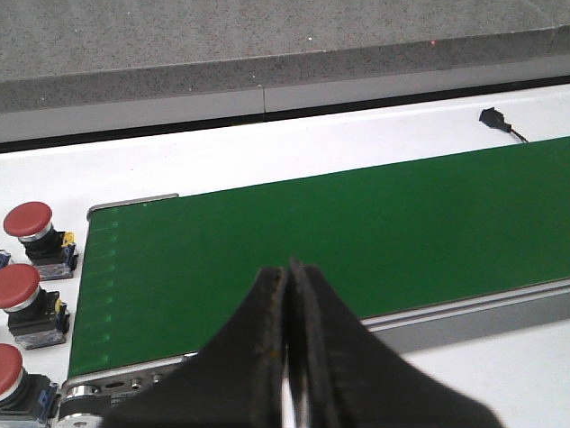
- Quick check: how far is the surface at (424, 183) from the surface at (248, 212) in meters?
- about 0.163 m
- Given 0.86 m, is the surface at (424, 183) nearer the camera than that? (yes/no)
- yes
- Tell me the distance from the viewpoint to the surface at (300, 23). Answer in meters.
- about 0.563 m
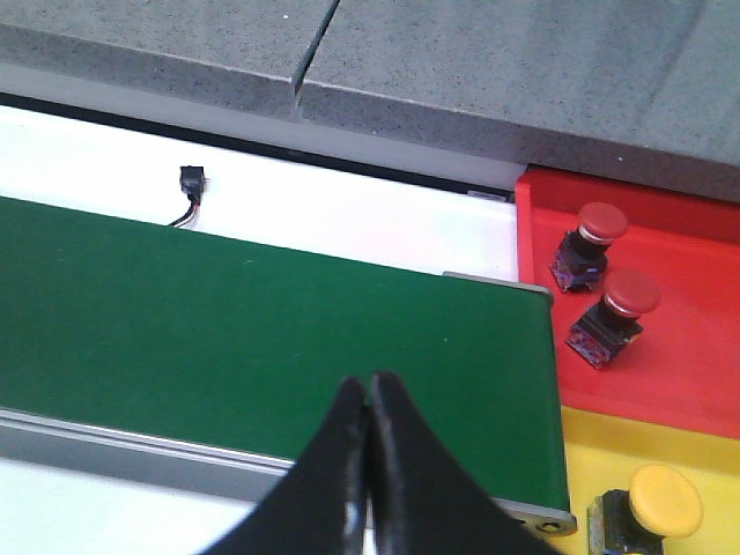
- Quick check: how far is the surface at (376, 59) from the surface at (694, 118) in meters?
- about 0.297 m
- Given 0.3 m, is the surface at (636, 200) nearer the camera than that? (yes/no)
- no
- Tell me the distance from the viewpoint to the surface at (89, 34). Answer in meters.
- about 0.506 m
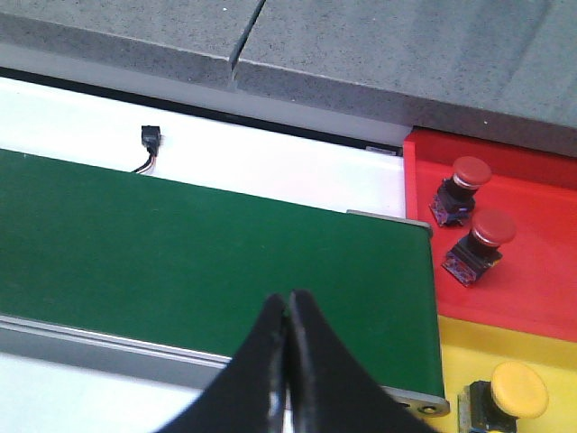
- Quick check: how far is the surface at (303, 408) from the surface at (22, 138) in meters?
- about 0.541 m
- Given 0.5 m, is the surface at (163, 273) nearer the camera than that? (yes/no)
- yes
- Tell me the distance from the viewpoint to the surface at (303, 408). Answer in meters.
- about 0.072 m
